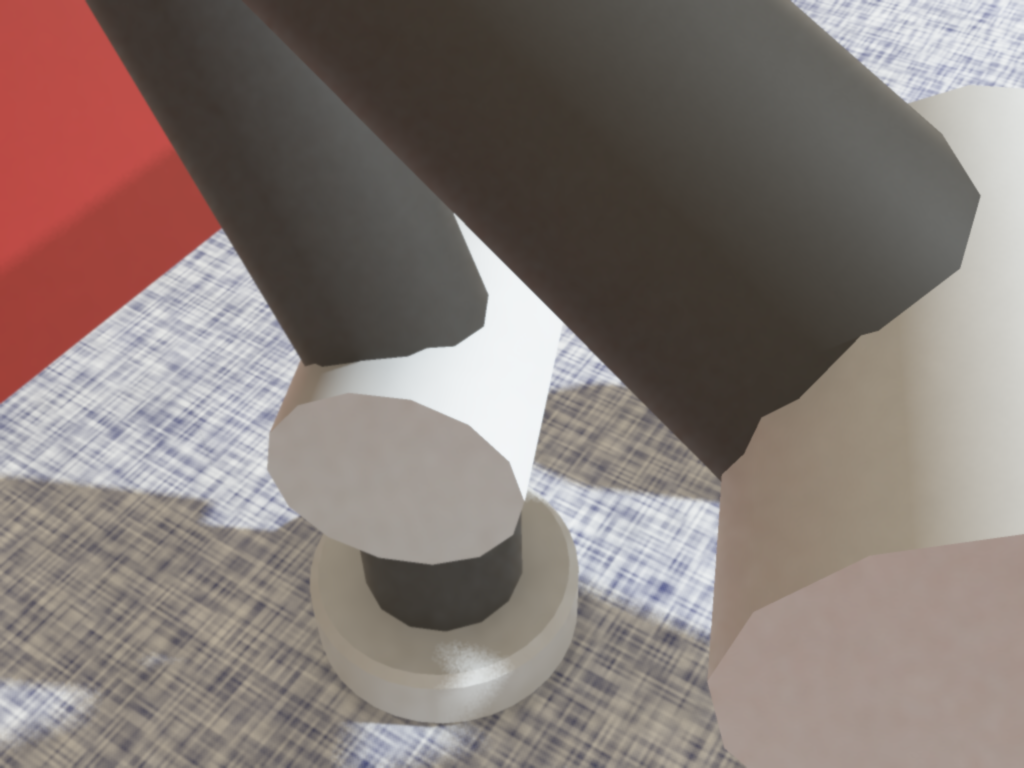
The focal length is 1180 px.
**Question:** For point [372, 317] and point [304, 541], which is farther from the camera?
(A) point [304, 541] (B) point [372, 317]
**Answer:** (A) point [304, 541]

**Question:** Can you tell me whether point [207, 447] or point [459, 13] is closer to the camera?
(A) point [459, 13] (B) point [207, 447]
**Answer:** (A) point [459, 13]

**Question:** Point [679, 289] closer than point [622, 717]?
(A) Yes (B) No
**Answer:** (A) Yes

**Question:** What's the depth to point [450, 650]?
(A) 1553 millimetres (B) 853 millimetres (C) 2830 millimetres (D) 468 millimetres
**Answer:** (D) 468 millimetres

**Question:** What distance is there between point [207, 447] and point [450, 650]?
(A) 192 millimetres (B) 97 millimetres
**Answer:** (A) 192 millimetres

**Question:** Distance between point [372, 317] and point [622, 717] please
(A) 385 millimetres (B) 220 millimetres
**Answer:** (B) 220 millimetres

